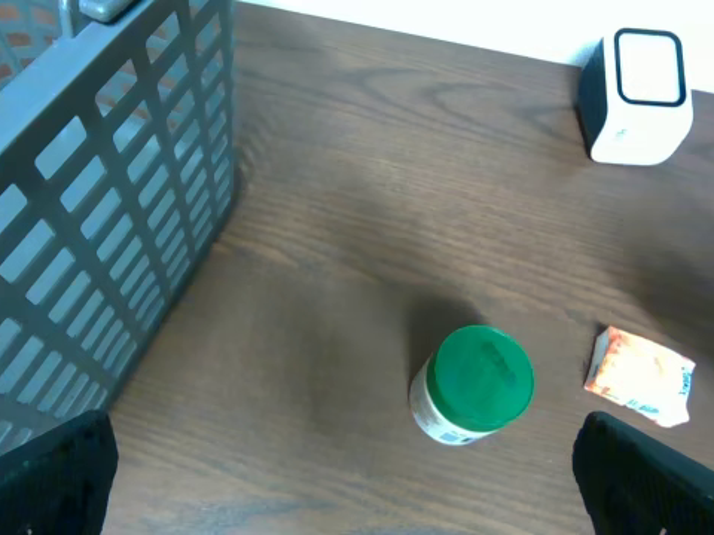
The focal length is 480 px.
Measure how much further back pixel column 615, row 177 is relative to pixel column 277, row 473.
~16.5 cm.
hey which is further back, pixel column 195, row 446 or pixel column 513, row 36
Pixel column 513, row 36.
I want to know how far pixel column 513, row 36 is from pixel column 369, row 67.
~17.8 cm.
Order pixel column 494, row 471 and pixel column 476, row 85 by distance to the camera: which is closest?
Pixel column 494, row 471.
